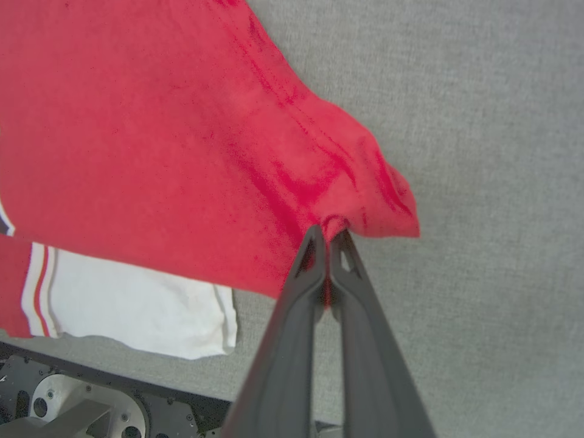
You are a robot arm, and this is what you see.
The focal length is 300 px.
Let me know the depth of the point at (404, 35). Measure in mm. approx. 155 mm
what is distance of the point at (124, 345) to the camera
Measure in mm. approx. 210 mm
Estimate the distance between the camera and the point at (551, 409). Measure in mm. approx. 150 mm
Give me the depth of the point at (214, 267). Measure in mm. approx. 183 mm
Guess how far the point at (149, 295) is from the lens. Measure in mm. approx. 195 mm
What's the depth to the point at (146, 180) in mm? approx. 192 mm
If you measured straight from the point at (404, 35) to the point at (124, 345) with a ruler, what would you get in mm? approx. 261 mm
Give an estimate of the distance between the point at (214, 267) and the point at (146, 180). Measure in mm. approx. 69 mm
